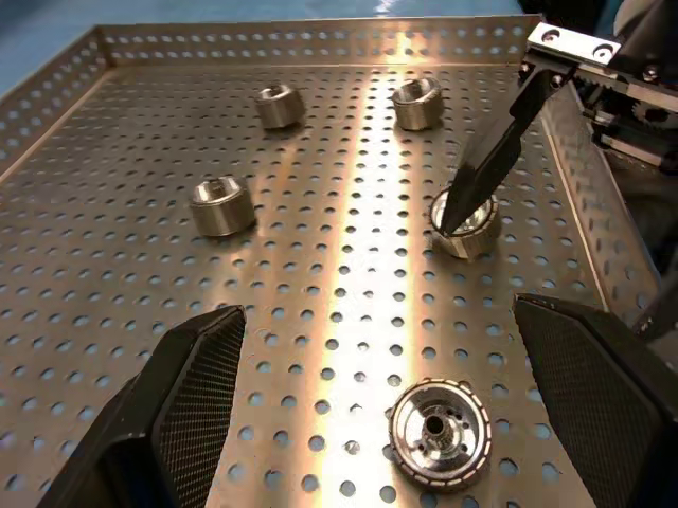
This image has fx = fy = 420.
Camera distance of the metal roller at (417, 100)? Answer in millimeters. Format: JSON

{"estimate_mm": 300}

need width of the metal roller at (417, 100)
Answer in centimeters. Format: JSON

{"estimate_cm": 3.5}

